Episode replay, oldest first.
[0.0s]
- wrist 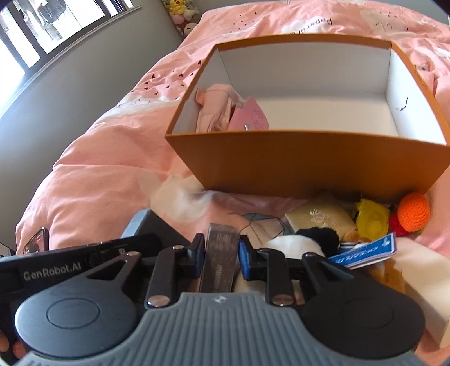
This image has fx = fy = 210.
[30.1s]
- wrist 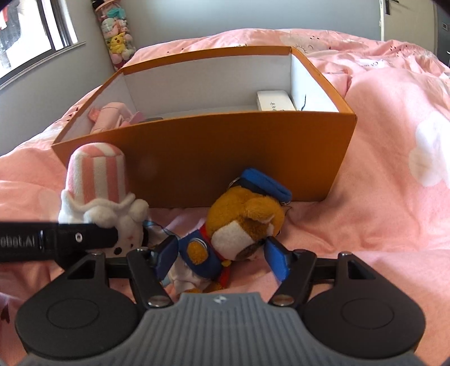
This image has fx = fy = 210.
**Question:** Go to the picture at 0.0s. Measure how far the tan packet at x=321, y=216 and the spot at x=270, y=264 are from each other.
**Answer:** about 14 cm

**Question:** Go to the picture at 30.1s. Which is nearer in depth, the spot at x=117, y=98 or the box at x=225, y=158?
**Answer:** the box at x=225, y=158

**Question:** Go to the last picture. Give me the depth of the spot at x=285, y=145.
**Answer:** about 16 cm

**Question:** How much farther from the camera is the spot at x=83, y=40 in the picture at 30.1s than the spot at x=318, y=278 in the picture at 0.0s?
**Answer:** 119 cm

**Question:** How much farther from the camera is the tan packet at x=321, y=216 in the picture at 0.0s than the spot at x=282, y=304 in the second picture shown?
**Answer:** 14 cm

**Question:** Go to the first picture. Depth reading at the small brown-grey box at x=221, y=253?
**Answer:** about 12 cm

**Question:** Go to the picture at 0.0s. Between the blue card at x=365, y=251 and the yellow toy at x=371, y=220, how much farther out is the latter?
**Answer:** about 8 cm

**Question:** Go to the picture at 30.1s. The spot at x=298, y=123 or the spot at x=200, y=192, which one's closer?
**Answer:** the spot at x=298, y=123

